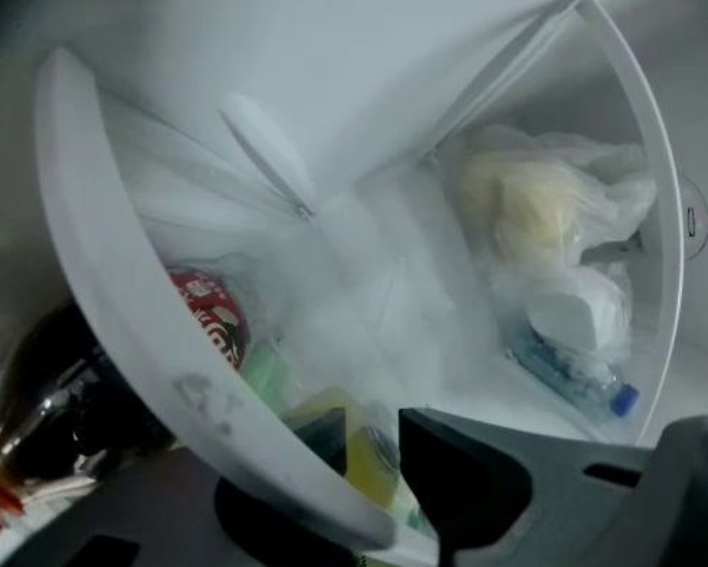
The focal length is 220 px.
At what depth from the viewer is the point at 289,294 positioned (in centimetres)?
32.9

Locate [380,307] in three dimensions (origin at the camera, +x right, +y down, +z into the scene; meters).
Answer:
(0.042, 0.037, 0.340)

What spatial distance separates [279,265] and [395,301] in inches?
7.32

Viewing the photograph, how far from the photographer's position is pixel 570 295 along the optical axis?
0.161m

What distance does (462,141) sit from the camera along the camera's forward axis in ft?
0.808

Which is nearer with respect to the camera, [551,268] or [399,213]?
[551,268]

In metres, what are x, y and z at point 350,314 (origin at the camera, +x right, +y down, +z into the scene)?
(-0.006, 0.048, 0.339)

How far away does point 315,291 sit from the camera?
0.331 meters

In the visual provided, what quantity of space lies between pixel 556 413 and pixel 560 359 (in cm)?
8.4

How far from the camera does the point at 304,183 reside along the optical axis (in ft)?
0.651

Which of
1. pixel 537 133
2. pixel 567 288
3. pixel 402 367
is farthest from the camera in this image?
pixel 402 367

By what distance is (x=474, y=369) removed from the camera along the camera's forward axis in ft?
1.208

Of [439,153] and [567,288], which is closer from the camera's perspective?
[567,288]

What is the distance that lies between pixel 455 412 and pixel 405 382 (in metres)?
0.109

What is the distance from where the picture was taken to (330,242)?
1.057ft

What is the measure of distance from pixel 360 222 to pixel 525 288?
9.81 inches

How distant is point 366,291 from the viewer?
1.101 feet

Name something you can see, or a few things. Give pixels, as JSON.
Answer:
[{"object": "dark bottle", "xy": [49, 403]}, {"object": "fridge shelf", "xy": [144, 330]}]
